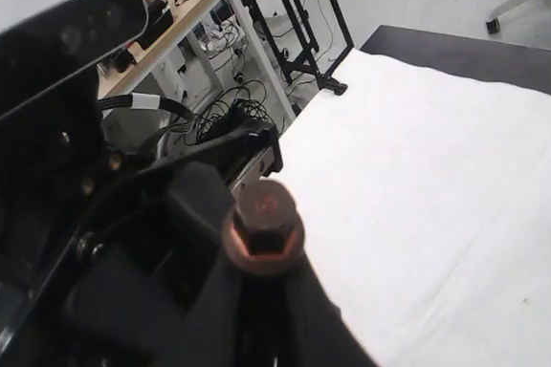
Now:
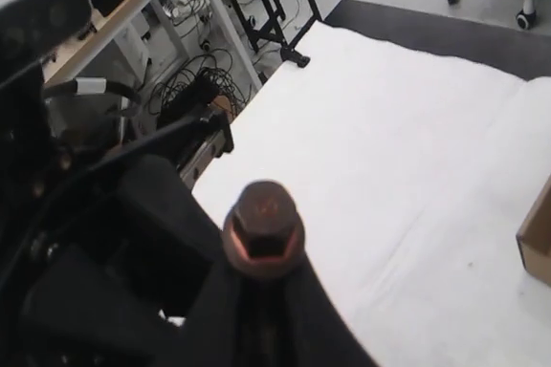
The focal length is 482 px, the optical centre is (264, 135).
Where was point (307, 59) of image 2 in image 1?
[345, 87]
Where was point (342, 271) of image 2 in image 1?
[387, 307]
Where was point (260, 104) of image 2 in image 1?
[297, 132]
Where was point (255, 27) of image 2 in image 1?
[289, 58]
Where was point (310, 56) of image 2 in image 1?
[347, 84]
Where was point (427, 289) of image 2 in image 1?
[480, 328]
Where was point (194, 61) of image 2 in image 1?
[228, 93]
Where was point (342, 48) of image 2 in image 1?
[381, 75]
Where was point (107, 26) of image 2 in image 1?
[147, 57]
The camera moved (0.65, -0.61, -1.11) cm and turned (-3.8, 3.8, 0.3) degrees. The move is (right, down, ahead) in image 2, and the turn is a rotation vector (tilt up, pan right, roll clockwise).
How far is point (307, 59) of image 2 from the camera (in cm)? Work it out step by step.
In image 1: (345, 87)
Lens distortion: small
Corrected for the turn = (345, 87) rotated by (3.8, -3.8, -0.3) degrees = (313, 55)
Disparity in x = 313 - 307 = 6 px, too small to triangulate
Estimated depth ≈ 76.0 cm
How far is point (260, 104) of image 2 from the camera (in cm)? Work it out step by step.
In image 1: (297, 132)
Lens distortion: small
Corrected for the turn = (297, 132) rotated by (3.8, -3.8, -0.3) degrees = (265, 100)
Disparity in x = 265 - 260 = 5 px, too small to triangulate
Estimated depth ≈ 74.7 cm
